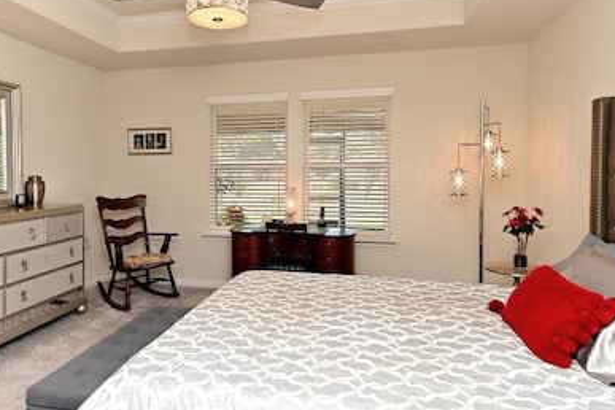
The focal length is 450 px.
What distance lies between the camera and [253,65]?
4.82m

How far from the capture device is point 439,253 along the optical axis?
15.4 feet

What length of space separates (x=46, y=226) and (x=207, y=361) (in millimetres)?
2736

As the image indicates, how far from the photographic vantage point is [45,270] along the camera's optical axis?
3.61 metres

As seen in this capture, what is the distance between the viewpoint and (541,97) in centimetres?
402

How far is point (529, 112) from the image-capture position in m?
4.34

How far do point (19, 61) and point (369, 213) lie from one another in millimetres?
3686

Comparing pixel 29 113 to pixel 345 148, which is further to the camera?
pixel 345 148

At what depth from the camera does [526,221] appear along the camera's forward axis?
3582 millimetres

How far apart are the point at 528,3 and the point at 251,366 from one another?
3170 millimetres

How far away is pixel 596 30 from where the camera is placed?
2977 mm

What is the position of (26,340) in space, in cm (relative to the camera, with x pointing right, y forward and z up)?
(-221, 343, -106)

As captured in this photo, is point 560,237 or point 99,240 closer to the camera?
point 560,237

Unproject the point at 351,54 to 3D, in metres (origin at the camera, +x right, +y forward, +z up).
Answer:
(0.45, 4.62, 1.57)

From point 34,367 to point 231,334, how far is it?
195 cm

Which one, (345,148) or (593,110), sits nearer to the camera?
(593,110)

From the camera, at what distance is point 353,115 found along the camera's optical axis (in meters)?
4.76

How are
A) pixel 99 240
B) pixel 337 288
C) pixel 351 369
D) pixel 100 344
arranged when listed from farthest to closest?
pixel 99 240 → pixel 337 288 → pixel 100 344 → pixel 351 369

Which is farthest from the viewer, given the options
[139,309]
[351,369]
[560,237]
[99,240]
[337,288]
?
[99,240]

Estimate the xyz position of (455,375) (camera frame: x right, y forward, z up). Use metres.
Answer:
(0.49, 1.62, -0.58)

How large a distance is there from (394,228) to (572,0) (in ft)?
8.04

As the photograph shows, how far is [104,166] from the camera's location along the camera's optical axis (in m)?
5.21

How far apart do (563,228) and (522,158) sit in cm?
109
